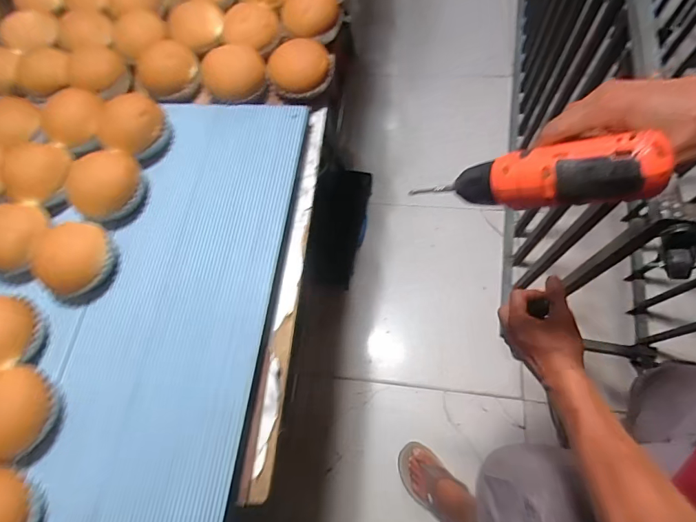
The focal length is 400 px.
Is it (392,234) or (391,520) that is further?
(392,234)

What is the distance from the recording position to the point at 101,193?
54.0 centimetres

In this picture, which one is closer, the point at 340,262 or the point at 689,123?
the point at 689,123

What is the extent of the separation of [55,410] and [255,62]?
1.850 ft

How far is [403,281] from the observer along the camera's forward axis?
1.342 m

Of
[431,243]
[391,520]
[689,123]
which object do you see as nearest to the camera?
[689,123]

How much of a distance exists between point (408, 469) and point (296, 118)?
35.24 inches

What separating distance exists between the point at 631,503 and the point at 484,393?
83.4 cm

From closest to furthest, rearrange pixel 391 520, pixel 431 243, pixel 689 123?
pixel 689 123, pixel 391 520, pixel 431 243

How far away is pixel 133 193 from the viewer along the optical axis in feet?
1.782

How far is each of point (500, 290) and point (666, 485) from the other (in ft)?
2.859

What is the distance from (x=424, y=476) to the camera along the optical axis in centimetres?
99.6

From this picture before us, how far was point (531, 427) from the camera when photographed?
3.445 feet

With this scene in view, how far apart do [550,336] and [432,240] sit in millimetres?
841

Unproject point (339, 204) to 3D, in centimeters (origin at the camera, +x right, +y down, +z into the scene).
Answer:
(-3.0, -19.3, 136.3)

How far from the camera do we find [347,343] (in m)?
1.239

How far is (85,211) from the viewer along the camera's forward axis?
0.543 m

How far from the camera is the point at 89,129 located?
1.900 ft

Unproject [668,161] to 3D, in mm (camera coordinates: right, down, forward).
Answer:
(205, -64, 254)

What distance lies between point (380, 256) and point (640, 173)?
112.4cm

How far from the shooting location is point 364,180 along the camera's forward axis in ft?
4.597

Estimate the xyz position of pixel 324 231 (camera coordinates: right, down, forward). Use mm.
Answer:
(-79, -99, 1346)

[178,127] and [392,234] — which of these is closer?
[178,127]
